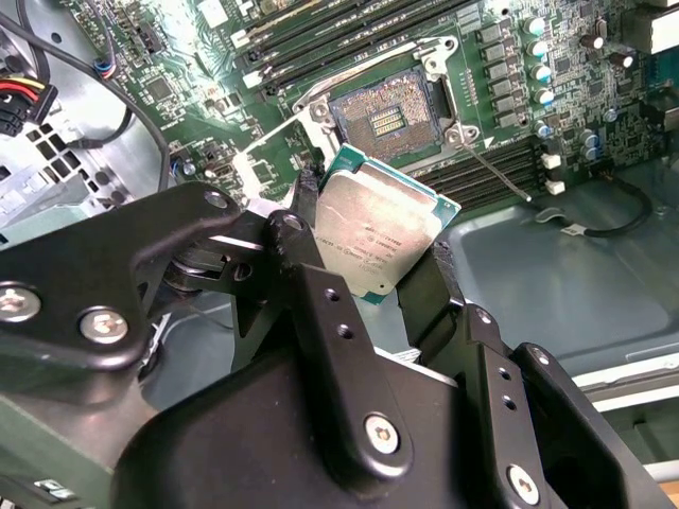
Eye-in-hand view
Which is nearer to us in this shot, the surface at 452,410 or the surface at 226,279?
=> The surface at 452,410
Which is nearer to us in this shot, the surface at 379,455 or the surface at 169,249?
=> The surface at 379,455
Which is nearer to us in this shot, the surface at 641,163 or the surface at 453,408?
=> The surface at 453,408
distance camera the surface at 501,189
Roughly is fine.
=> 29cm
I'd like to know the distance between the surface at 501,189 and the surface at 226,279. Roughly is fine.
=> 23cm
